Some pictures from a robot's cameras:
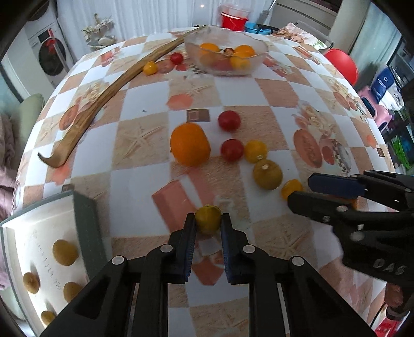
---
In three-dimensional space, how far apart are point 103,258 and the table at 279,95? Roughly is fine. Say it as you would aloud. twenty-nine centimetres
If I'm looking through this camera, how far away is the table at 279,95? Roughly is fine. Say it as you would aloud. nineteen centimetres
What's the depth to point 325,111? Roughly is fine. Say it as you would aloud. nineteen centimetres
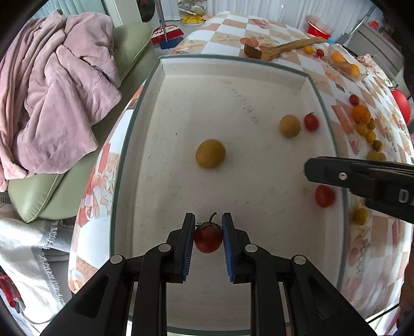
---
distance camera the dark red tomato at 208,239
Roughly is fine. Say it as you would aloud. eleven centimetres
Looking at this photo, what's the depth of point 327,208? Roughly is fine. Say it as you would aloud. fourteen centimetres
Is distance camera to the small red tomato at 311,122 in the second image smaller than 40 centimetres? yes
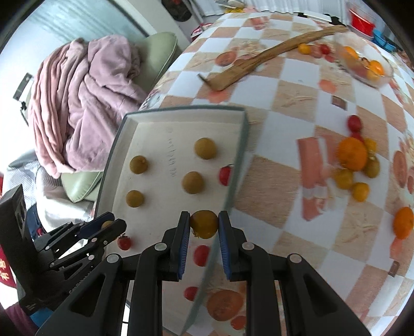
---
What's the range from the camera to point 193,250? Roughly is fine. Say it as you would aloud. eighteen centimetres
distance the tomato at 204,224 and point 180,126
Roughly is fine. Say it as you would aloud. sixteen centimetres
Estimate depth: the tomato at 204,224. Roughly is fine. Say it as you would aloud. twelve centimetres
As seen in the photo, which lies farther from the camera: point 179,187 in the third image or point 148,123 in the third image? point 148,123 in the third image
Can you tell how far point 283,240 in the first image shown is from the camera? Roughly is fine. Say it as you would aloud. thirteen centimetres
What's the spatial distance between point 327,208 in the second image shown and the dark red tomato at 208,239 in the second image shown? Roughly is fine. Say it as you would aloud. thirteen centimetres
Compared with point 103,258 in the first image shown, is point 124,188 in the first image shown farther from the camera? yes
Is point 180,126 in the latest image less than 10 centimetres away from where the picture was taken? no
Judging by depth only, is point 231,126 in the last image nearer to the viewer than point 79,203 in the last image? yes
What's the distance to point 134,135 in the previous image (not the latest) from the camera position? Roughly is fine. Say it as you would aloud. fourteen centimetres
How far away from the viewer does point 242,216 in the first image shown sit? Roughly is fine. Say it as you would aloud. thirteen centimetres
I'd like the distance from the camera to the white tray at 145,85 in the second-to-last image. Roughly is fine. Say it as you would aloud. fifteen centimetres
